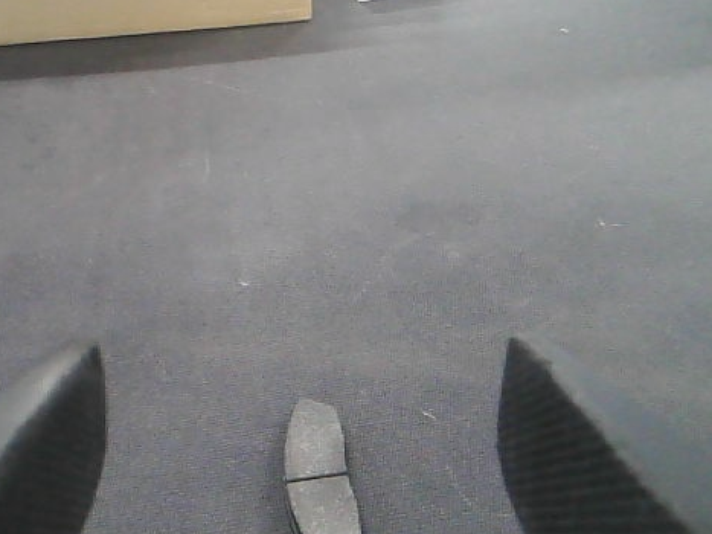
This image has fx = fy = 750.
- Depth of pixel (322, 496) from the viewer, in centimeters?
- about 38.3 centimeters
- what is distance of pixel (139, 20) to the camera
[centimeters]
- about 92.8 centimeters
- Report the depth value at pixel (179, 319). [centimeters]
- about 50.5 centimeters
